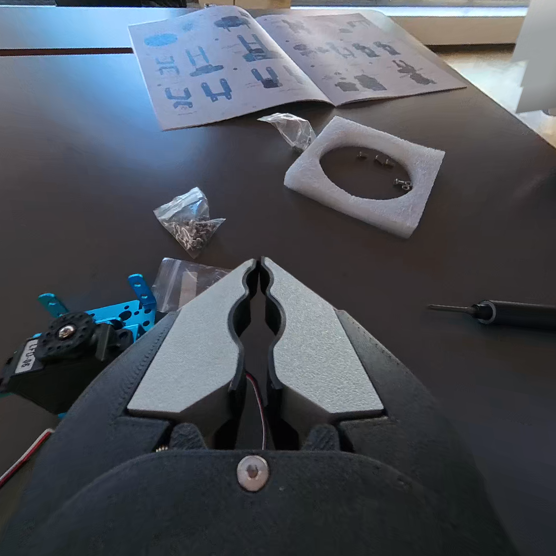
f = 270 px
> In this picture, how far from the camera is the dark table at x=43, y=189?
approximately 8.4 in
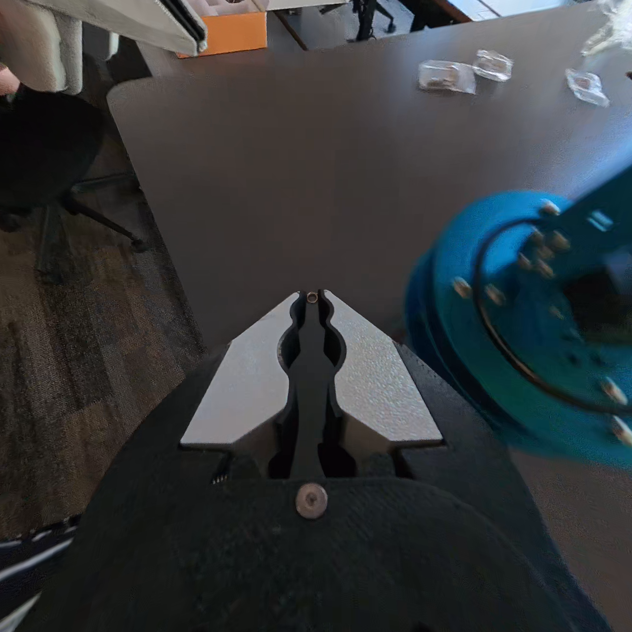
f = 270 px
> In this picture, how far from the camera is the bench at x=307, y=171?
approximately 8.7 in
